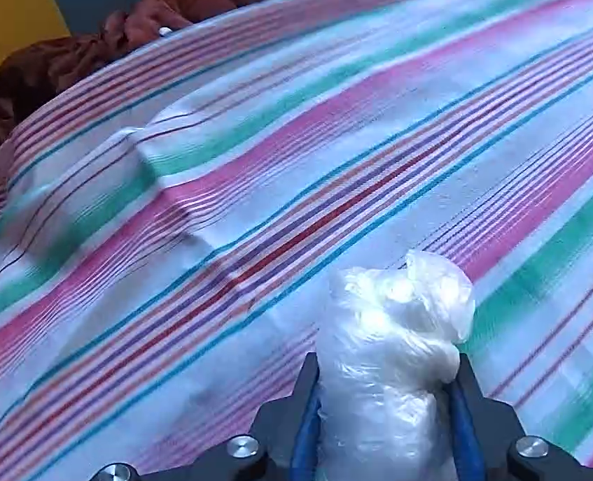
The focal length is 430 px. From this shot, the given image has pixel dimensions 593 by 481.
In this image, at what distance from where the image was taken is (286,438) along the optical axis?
0.272 feet

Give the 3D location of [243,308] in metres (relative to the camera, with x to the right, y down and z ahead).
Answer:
(-0.019, 0.024, 0.151)

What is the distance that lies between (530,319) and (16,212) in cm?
24.3

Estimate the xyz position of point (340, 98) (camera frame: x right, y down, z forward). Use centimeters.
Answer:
(1.9, -6.9, 19.9)

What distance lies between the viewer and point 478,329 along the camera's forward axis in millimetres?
129

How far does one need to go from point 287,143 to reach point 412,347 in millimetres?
118

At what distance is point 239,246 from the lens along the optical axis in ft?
0.537

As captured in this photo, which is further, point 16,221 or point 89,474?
point 16,221

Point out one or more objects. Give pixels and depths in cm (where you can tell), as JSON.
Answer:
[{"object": "striped tablecloth", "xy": [465, 112], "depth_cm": 18.3}, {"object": "crumpled clear plastic bag", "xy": [387, 379]}]

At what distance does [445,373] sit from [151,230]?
0.420 feet

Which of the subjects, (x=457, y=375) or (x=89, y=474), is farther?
(x=89, y=474)

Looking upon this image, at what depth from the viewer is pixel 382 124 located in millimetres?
186

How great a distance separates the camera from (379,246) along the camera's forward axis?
15.3 centimetres

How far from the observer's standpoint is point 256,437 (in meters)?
0.083

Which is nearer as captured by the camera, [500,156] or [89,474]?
[89,474]

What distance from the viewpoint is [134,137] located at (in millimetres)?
192

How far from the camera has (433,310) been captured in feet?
0.346

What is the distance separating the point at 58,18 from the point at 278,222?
2.001ft
